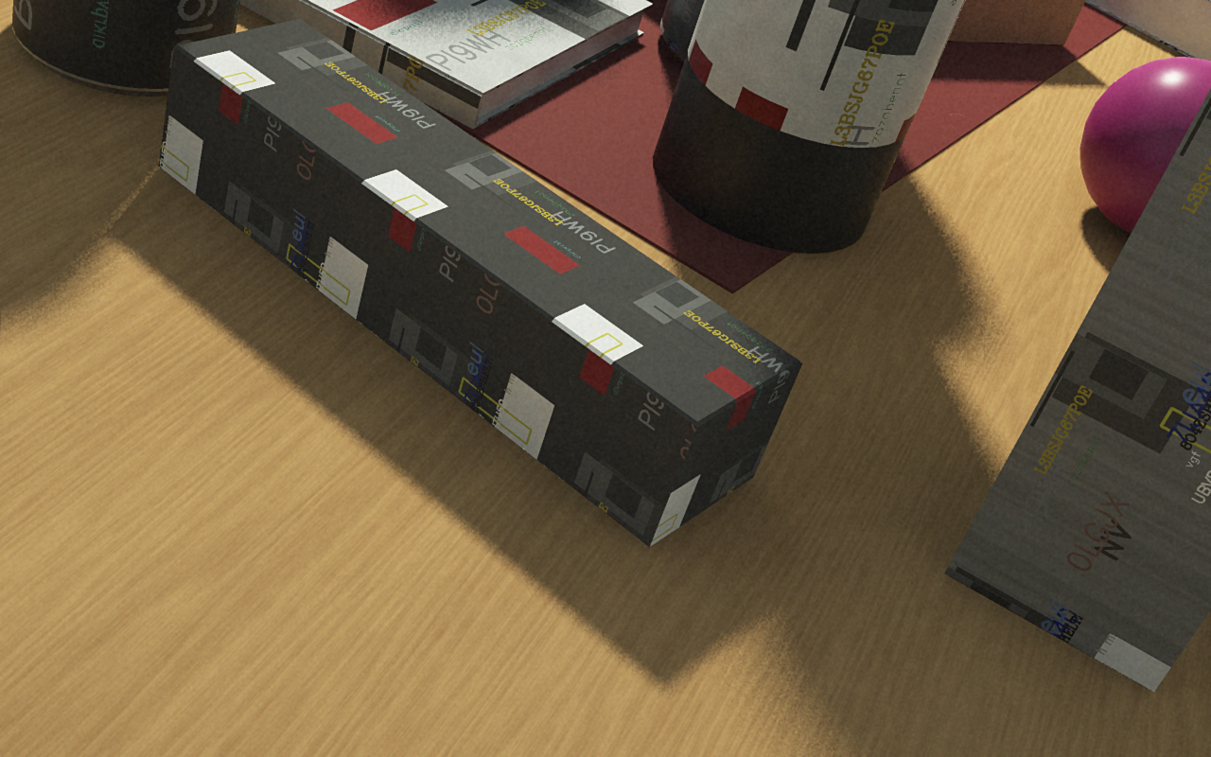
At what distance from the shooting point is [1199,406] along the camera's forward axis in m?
0.363

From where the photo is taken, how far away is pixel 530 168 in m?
0.519

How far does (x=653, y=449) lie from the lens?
1.245ft

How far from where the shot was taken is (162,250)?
0.433 m

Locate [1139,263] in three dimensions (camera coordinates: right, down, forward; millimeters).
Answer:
(117, -25, 356)

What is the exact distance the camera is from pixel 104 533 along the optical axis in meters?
0.347

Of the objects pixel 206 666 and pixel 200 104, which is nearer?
pixel 206 666

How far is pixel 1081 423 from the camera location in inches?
14.89

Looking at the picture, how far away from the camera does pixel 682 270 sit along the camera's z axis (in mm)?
497

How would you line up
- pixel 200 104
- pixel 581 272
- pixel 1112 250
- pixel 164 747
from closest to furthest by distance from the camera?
pixel 164 747 → pixel 581 272 → pixel 200 104 → pixel 1112 250

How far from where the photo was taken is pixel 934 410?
47.4 centimetres

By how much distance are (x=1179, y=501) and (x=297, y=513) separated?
0.202 metres

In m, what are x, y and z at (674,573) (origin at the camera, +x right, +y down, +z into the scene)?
(0.016, 0.046, 0.387)

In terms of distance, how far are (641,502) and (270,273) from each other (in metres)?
0.125

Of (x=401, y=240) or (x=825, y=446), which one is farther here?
(x=825, y=446)

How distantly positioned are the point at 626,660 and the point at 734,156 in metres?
0.200

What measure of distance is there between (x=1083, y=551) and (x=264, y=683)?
0.196 m
